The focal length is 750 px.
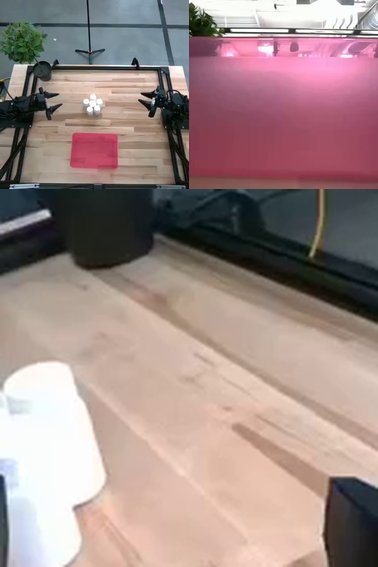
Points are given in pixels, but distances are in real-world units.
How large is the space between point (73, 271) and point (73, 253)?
0.02m

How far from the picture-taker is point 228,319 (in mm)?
571

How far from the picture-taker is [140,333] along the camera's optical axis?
1.879 ft

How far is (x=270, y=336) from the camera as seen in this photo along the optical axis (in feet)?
1.75

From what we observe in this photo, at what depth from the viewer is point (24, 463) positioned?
1.070 feet

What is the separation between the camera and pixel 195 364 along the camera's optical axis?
51.6cm

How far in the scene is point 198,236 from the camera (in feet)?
2.34

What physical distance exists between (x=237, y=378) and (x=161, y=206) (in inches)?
13.05

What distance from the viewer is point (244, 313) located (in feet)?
1.88

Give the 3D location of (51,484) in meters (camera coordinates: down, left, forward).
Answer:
(0.049, 0.063, 0.338)

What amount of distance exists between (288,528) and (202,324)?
0.24 meters

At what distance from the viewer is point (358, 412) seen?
17.05 inches

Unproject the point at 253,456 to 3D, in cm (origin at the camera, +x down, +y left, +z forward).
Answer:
(4.3, -3.4, 41.4)

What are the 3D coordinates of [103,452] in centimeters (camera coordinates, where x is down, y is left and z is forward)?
(4.3, 5.1, 44.0)

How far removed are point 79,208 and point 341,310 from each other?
270 mm

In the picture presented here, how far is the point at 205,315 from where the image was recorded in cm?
58.2

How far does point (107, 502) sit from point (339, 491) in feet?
0.99
